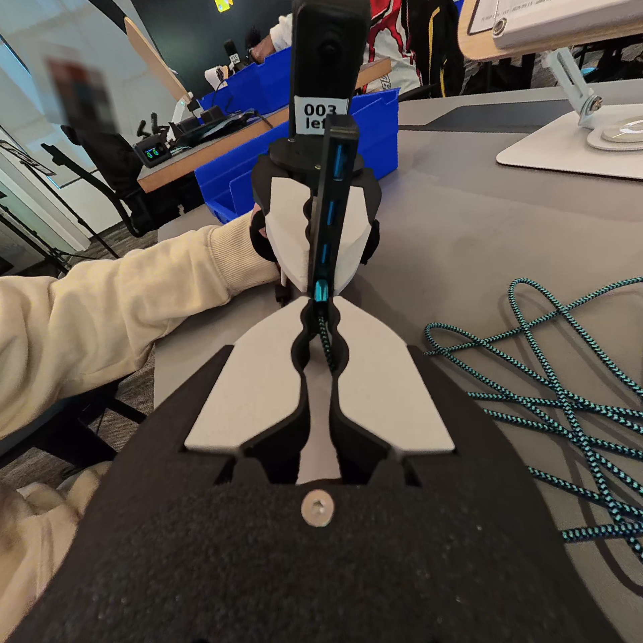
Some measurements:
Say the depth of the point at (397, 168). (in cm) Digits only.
45.2
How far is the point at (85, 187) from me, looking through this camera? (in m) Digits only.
3.982
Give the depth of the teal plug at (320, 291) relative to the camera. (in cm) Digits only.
13.4
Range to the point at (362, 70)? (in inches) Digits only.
28.5
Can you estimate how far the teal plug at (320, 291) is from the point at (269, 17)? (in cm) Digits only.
438.8
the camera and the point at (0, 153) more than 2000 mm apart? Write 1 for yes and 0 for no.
1
